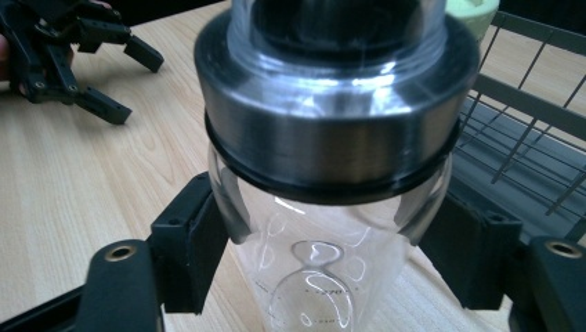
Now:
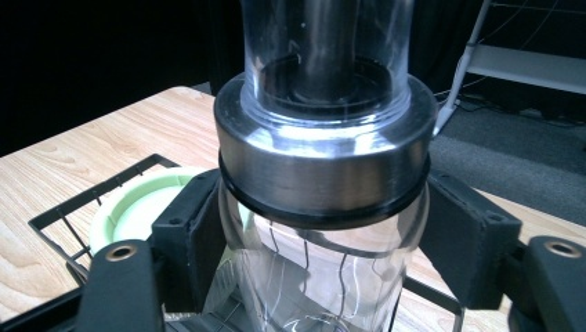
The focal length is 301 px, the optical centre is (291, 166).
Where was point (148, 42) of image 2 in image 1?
out of view
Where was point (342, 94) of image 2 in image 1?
moved
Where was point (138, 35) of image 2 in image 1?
out of view
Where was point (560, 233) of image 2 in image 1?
out of view
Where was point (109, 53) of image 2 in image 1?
out of view
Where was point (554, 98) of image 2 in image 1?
out of view
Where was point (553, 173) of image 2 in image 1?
out of view
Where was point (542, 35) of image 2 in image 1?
out of view
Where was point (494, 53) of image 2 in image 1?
out of view
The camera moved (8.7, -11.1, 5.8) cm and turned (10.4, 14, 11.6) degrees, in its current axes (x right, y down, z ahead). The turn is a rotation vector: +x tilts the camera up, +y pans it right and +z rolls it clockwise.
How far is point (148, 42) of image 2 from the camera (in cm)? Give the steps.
Match in image 1: out of view, so can't triangulate
Estimated depth ≈ 139.9 cm
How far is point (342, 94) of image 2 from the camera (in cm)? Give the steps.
Match in image 1: it moved, so can't triangulate
Estimated depth ≈ 5.3 cm
